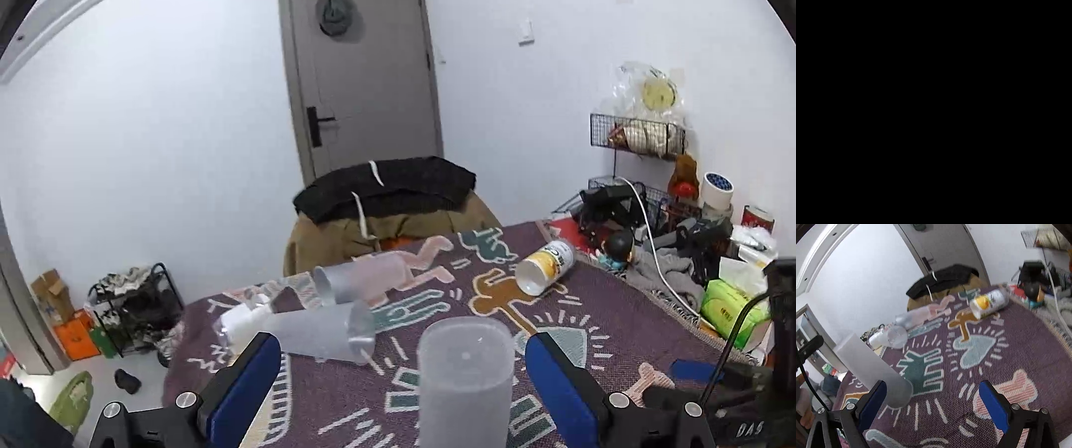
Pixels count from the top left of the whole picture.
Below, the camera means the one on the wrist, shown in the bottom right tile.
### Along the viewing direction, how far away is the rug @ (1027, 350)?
0.192 metres.

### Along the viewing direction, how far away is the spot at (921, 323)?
0.537 metres.

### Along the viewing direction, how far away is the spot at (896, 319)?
0.496 metres.

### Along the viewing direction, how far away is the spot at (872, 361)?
0.191 metres.

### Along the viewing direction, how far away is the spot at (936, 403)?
0.204 metres.

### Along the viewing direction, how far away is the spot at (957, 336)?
0.344 metres.

